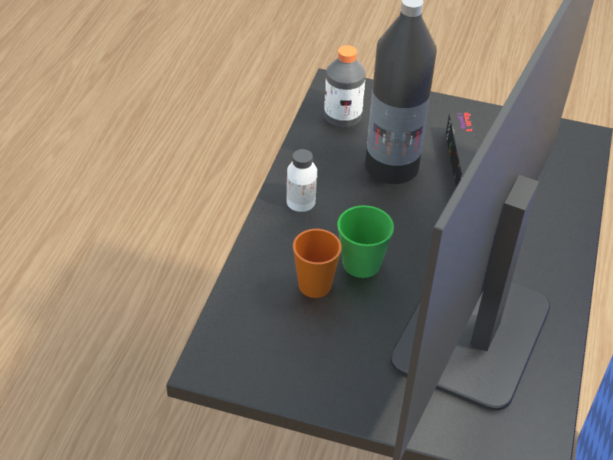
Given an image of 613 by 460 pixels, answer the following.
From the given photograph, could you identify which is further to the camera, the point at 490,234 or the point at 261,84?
the point at 261,84

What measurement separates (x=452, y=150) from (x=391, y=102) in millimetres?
190

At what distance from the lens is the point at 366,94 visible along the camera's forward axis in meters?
1.740

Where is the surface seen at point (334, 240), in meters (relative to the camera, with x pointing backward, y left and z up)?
(-1.385, -0.039, -0.014)

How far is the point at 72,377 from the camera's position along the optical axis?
241.2cm

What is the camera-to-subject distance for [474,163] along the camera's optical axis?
89.6 centimetres

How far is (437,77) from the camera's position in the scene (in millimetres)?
3291

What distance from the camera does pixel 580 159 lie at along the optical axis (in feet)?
5.375

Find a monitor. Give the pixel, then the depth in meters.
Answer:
[490, 247], 1.188 meters

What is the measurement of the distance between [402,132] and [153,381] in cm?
116.6

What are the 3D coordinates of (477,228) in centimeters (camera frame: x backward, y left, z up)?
(-103.3, -17.9, 0.1)

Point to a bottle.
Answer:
(400, 96)

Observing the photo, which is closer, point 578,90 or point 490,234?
point 490,234

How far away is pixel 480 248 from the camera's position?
1113 millimetres

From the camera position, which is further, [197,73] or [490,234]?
[197,73]

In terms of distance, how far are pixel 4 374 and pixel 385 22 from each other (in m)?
1.843

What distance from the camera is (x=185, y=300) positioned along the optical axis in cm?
259.1

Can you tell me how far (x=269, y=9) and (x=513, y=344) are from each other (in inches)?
95.15

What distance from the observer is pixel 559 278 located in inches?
57.19
